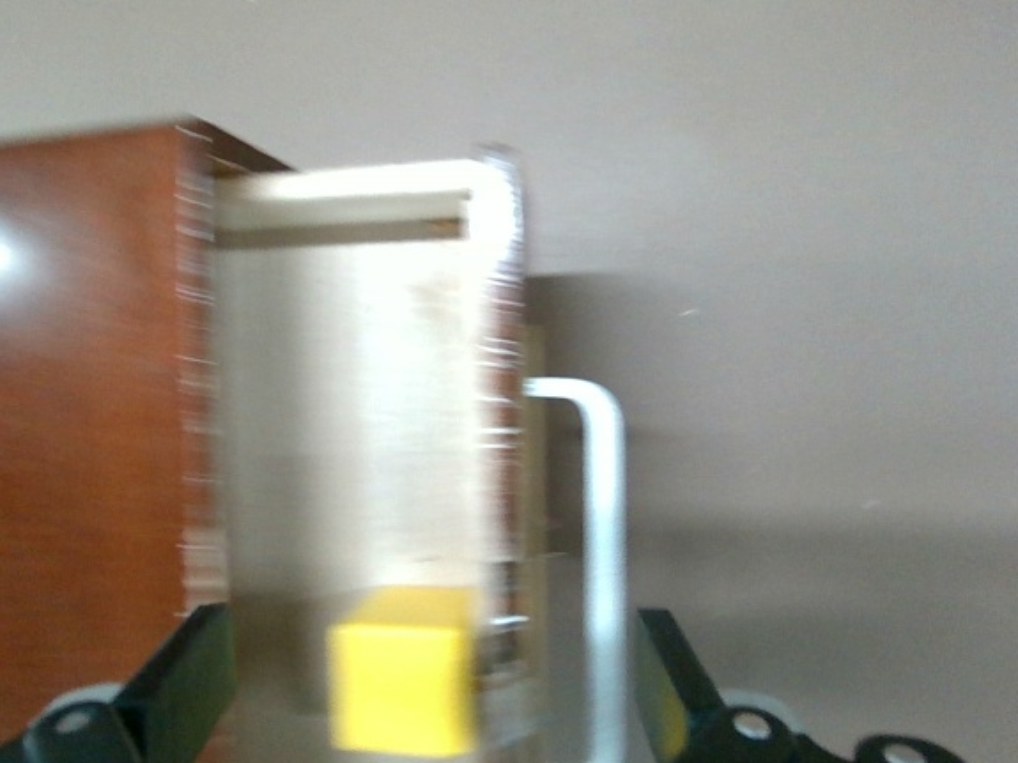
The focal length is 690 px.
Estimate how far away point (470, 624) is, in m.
0.23
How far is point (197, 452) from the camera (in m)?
0.24
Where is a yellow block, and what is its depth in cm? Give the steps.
Location: (402, 654)
Edges: (401, 588), (401, 753)
Size in the image = 753 - 588 = 165 px
True size: about 5.6 cm
Distance = focal length * true size / size in the image = 690 * 5.6 / 165 = 23.4 cm
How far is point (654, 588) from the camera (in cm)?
41.6
